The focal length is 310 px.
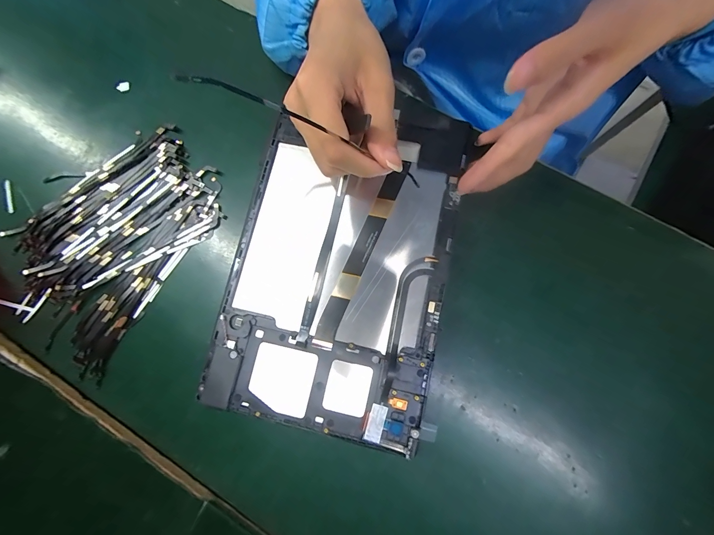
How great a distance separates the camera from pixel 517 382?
0.229 m

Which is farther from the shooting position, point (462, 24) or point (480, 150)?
point (462, 24)

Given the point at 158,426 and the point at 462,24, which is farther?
the point at 462,24

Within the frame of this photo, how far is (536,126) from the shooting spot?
19.3 centimetres

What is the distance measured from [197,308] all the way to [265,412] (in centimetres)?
10.0

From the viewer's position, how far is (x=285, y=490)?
22.2 cm

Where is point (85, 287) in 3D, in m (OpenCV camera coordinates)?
(-0.218, 0.016, 0.251)

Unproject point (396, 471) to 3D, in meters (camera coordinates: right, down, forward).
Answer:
(0.028, 0.143, 0.220)

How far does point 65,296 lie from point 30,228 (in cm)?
6.8

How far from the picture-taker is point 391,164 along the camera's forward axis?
185 millimetres

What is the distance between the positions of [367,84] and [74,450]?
0.320m

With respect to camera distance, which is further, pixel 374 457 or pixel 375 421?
pixel 374 457

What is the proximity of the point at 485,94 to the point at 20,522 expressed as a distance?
558mm

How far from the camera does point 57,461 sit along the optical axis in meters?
0.222

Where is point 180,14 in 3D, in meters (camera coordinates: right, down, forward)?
(-0.171, -0.245, 0.302)

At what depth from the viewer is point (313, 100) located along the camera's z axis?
0.174 m

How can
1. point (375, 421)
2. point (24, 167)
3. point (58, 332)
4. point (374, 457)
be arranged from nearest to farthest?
point (375, 421) < point (374, 457) < point (58, 332) < point (24, 167)

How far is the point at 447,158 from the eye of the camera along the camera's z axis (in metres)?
0.235

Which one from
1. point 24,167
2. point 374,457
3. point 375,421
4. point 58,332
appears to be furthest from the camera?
point 24,167

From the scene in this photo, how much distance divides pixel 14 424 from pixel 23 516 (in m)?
0.067

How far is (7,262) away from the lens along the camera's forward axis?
26.4 cm

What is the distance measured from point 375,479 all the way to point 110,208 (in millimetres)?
301

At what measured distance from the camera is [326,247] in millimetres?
225
